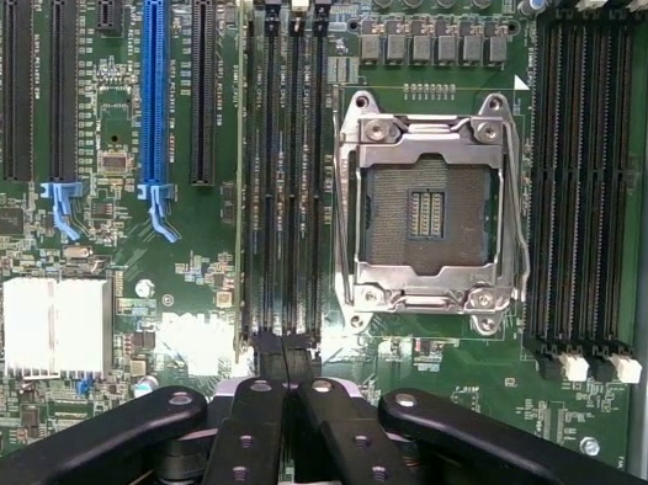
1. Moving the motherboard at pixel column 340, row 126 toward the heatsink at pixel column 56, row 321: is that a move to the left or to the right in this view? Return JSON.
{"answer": "left"}
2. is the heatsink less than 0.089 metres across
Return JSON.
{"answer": true}
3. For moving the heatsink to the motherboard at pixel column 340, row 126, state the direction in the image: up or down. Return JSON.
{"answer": "up"}
